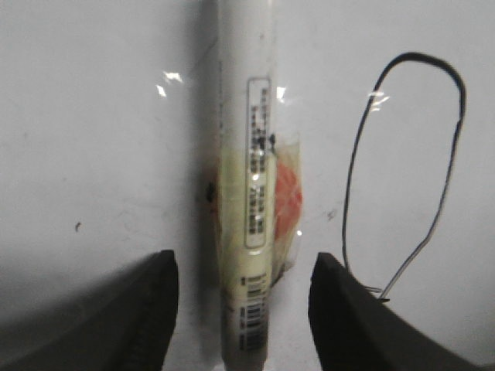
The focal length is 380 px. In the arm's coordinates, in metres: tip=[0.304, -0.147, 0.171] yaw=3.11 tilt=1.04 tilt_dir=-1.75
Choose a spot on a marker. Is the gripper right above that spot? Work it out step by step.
Marker: at (247, 209)
Going straight down, the gripper lands at: (246, 278)
Offset right in the image ≈ -0.008 m
Offset up in the image ≈ 0.006 m
Image right, in the arm's axes = (cos(yaw), sin(yaw)) = (cos(3.11), sin(3.11)) = (-1.000, 0.032)
Image up, in the arm's axes = (-sin(yaw), cos(yaw)) = (-0.032, -1.000)
Move = offset right × image right + offset up × image up = -0.008 × (-1.000, 0.032) + 0.006 × (-0.032, -1.000) = (0.008, -0.006) m
Target = tip + move = (0.304, -0.147) + (0.008, -0.006) = (0.312, -0.153) m
Distance to move = √(0.008² + (-0.006)²) = 0.010 m
Lined up (within 0.02 m)? 0.010 < 0.02, so yes
